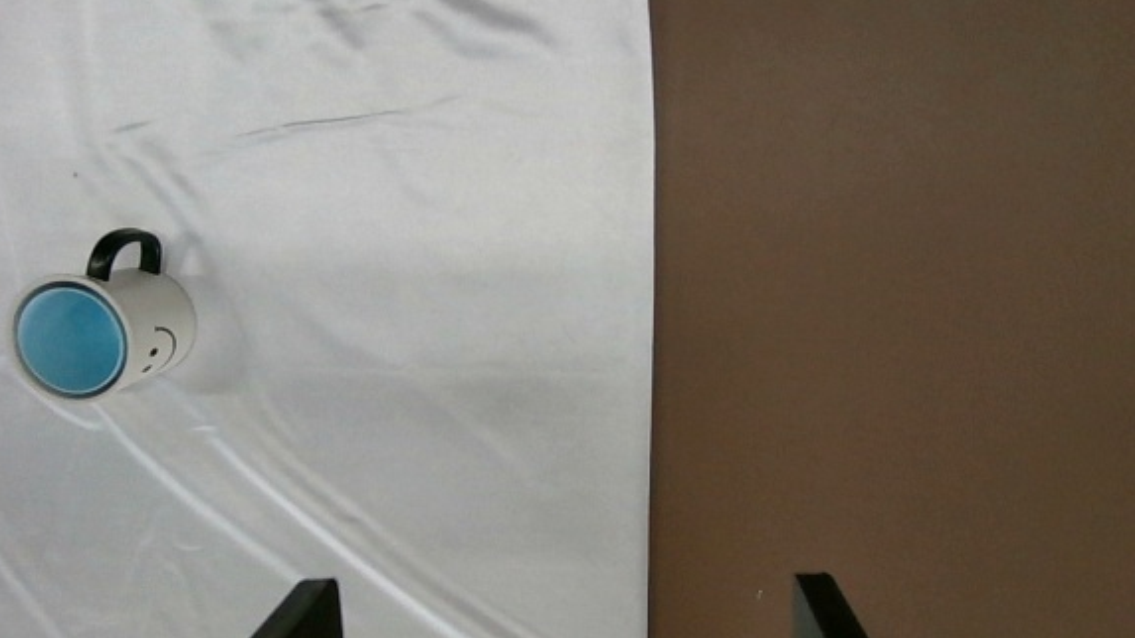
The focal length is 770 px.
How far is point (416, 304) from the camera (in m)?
0.61
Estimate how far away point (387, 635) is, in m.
0.66
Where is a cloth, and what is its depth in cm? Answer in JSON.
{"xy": [367, 98], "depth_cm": 58.2}
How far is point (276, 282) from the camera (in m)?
0.61
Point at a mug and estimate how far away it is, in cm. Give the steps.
Position in the image: (94, 333)
Opposite edges: (74, 276), (131, 383)
Size in the image = √((131 − 74)² + (383 − 276)²) = 121 px
Physical size ≈ 8.4 cm
Distance = focal length × physical size / size in the image = 770 × 8.4 / 121 = 53.5 cm
